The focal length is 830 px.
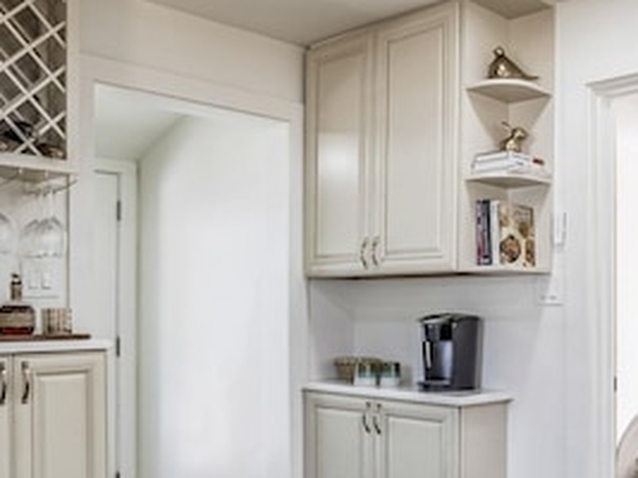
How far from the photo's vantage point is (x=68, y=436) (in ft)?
9.06

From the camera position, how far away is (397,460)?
11.0 ft

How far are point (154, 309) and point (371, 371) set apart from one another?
5.74 feet

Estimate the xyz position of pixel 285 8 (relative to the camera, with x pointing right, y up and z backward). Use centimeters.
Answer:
(-12, 92, -354)

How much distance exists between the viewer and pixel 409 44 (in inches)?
138

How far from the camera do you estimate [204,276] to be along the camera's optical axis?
4.56 m

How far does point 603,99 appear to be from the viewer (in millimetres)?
3211

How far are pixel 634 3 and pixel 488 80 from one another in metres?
0.60

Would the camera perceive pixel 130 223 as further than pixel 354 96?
Yes

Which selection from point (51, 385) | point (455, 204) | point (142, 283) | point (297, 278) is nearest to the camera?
point (51, 385)

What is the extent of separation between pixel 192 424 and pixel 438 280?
1.75m

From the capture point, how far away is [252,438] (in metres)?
4.14

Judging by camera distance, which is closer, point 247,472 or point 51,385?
point 51,385

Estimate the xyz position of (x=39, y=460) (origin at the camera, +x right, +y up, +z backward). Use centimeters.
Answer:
(-88, -71, -269)

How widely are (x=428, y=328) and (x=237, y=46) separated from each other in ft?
4.89

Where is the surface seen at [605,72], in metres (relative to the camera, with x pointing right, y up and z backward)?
(1.10, 0.63, -3.13)

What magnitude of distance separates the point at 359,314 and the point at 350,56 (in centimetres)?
121

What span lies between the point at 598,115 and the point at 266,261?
1.70 m

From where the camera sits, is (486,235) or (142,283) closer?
(486,235)

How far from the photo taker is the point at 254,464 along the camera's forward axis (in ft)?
13.5

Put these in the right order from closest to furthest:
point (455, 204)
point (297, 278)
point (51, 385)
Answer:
point (51, 385) → point (455, 204) → point (297, 278)

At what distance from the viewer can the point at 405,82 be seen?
350 cm

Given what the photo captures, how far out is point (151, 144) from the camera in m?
5.05
